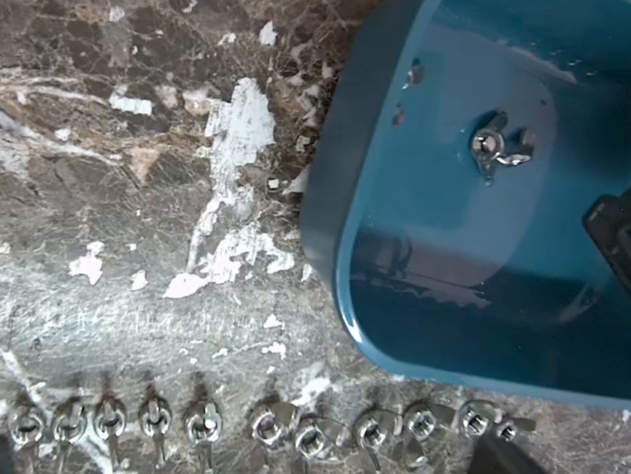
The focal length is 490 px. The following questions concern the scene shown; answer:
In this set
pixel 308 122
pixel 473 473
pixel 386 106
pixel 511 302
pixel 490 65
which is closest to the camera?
pixel 473 473

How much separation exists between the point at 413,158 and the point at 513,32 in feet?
0.252

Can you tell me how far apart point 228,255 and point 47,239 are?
83mm

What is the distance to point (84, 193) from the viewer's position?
19.9 centimetres

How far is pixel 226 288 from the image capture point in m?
0.243

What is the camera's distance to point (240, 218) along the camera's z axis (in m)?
0.235

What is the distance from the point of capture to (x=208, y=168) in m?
0.220

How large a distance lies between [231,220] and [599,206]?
0.532 ft

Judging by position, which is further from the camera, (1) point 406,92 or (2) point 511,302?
(2) point 511,302

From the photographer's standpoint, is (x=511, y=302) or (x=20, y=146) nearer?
(x=20, y=146)

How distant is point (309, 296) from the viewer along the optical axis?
0.266m

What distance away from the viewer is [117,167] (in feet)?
0.663

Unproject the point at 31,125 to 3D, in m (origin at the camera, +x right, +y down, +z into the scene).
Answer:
(-0.116, -0.042, 0.182)

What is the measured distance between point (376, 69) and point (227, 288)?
0.397ft

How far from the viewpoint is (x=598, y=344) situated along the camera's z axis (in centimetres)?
33.2

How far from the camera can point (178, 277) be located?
9.07 inches

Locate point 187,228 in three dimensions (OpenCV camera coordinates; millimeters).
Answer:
(-61, -4, 225)

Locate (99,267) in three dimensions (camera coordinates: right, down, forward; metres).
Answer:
(-0.099, 0.013, 0.212)

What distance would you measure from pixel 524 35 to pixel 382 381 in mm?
193

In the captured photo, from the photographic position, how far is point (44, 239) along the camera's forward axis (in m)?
0.198

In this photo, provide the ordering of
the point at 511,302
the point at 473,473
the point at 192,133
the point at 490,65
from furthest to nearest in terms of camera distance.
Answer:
the point at 511,302 > the point at 490,65 > the point at 192,133 > the point at 473,473

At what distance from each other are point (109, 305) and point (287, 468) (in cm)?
14.3

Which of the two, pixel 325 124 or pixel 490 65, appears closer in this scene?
pixel 325 124
